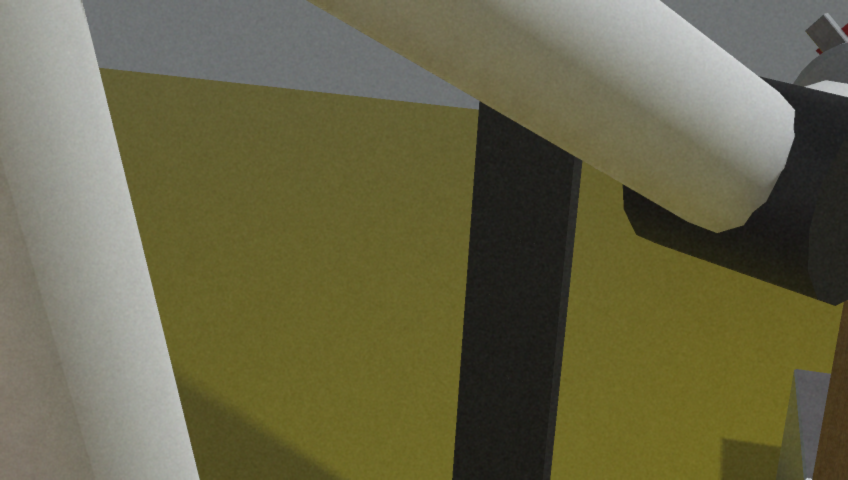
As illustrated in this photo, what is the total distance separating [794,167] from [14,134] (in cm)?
27.3

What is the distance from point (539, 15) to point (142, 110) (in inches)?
171.63

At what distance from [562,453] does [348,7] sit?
221.5 centimetres

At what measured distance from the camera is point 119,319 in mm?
323

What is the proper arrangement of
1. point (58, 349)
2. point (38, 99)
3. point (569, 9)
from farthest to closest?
point (569, 9), point (58, 349), point (38, 99)

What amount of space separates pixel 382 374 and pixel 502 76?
7.923 feet

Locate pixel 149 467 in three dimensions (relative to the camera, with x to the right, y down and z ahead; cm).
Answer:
(-7.0, 5.8, 34.2)

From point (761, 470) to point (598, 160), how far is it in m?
2.176

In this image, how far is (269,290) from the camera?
3.157 m

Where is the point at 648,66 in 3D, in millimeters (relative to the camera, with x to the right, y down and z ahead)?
(67, -52, 401)

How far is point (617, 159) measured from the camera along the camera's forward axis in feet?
1.402

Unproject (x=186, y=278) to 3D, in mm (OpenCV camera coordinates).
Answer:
(-569, 92, 3198)

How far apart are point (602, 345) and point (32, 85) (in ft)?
8.978

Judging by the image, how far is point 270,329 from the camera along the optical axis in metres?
2.949

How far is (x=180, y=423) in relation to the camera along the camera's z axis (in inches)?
14.09

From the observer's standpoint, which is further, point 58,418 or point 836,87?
point 836,87

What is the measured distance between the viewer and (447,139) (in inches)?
175.80

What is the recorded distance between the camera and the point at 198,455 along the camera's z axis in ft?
7.927

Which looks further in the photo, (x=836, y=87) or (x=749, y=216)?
(x=836, y=87)

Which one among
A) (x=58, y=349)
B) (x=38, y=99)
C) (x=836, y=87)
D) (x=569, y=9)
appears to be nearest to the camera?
(x=38, y=99)

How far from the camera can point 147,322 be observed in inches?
13.18

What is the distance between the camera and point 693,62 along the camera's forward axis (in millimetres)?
417

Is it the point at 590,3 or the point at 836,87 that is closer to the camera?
the point at 590,3
